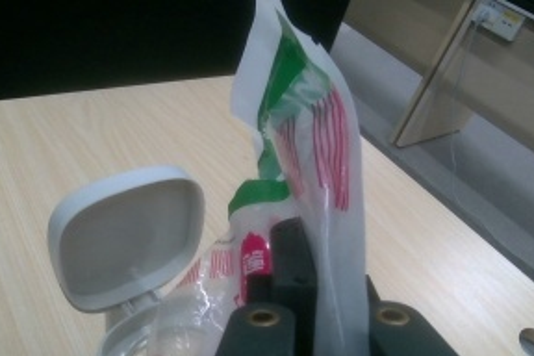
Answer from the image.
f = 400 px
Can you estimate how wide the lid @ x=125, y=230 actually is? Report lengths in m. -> Best guess: 0.074 metres.
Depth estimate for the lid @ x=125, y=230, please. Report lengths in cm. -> Approximately 18.5 centimetres.
